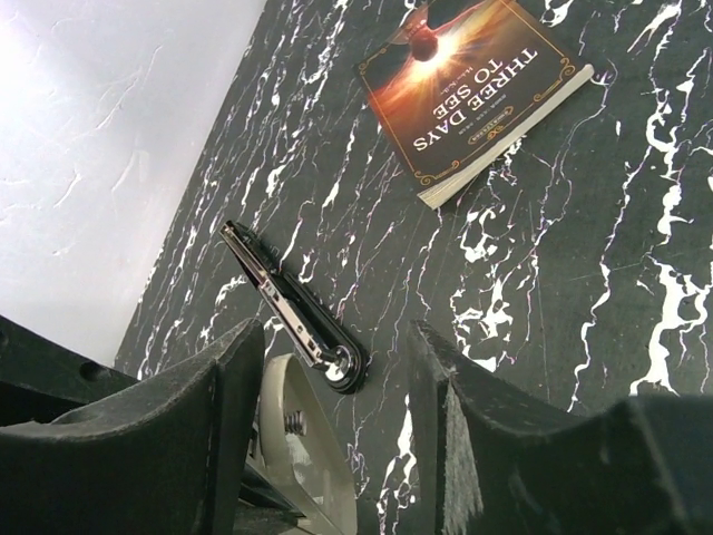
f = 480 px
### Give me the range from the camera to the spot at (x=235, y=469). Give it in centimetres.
approximately 11.1 cm

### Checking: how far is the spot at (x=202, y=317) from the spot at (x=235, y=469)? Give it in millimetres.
approximately 511 mm

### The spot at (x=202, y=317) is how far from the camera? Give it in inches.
approximately 23.4 in

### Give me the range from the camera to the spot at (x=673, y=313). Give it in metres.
approximately 0.244 m

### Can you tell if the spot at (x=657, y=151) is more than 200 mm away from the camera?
yep

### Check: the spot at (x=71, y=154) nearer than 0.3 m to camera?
nope

